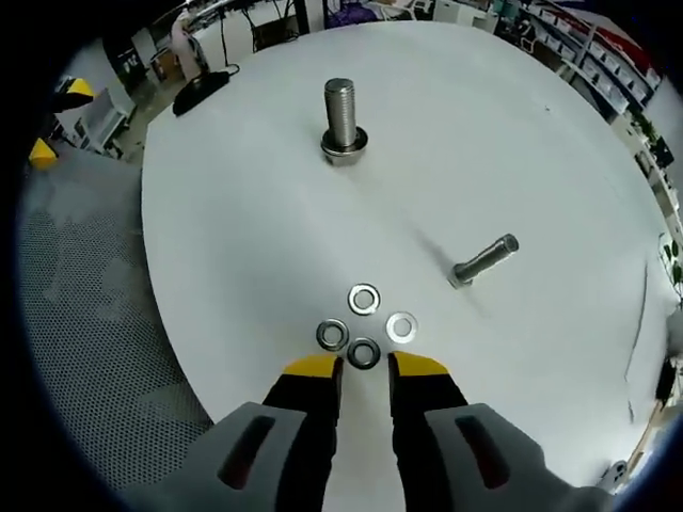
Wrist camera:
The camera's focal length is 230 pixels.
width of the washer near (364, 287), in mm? I'd put it at 19 mm.
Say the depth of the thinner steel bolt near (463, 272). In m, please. The thinner steel bolt near (463, 272) sits about 0.125 m away.
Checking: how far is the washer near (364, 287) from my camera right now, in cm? It's about 13.6 cm away.
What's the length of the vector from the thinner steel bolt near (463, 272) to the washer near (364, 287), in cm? Just about 6.1 cm.
